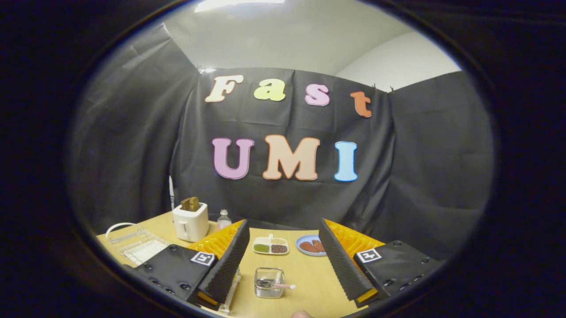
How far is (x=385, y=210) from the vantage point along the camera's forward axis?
3.026 feet

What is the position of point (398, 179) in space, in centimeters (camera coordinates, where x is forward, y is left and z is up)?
(88.9, -89.3, -13.1)

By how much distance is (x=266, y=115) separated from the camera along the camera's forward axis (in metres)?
1.016

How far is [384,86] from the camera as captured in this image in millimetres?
1131

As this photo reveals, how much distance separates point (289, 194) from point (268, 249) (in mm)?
468

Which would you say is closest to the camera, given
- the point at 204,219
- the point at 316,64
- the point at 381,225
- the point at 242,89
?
the point at 204,219

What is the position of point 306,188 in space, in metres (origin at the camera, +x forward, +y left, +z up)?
(0.948, -0.141, -0.181)

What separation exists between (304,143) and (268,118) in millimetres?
345

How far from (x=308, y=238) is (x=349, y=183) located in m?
0.538

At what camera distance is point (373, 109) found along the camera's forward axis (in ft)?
3.444

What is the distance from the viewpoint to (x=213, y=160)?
0.966 metres

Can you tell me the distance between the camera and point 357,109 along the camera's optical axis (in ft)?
3.425

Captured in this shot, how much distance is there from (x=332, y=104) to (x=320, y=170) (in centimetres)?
63.1

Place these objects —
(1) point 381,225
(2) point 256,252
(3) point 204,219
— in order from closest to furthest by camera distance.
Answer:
(2) point 256,252 < (3) point 204,219 < (1) point 381,225

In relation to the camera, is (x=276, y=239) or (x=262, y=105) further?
(x=262, y=105)

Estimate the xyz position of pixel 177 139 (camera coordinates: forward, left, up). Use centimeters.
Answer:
(95.3, 90.6, 24.5)

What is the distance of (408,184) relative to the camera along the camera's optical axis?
0.784 meters

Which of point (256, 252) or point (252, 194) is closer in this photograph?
point (256, 252)

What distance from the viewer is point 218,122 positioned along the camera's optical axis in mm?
998

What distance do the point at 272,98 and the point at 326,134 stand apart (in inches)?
21.05

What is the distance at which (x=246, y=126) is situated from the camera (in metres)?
1.001

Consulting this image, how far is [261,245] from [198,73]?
178.1 centimetres

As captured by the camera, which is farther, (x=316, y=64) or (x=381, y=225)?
(x=316, y=64)
